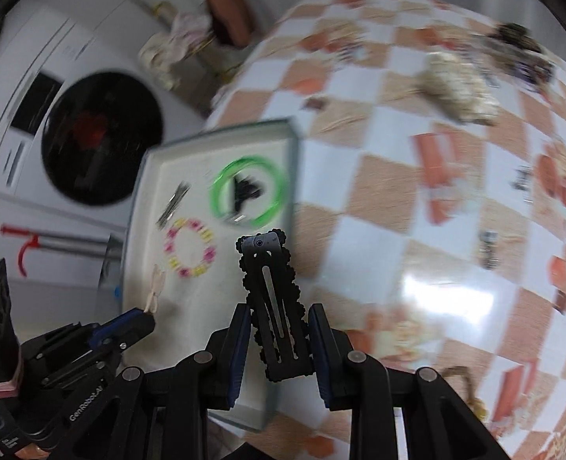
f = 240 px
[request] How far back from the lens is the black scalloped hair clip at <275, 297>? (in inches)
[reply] 4.8 inches
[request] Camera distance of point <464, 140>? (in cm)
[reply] 18.4 centimeters
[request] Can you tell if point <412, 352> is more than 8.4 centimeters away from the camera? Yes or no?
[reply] yes
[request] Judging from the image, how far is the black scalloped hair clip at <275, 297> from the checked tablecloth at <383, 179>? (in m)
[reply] 0.154 meters
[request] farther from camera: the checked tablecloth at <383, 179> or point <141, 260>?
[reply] point <141, 260>
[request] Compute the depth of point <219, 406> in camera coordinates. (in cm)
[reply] 5.9 centimeters
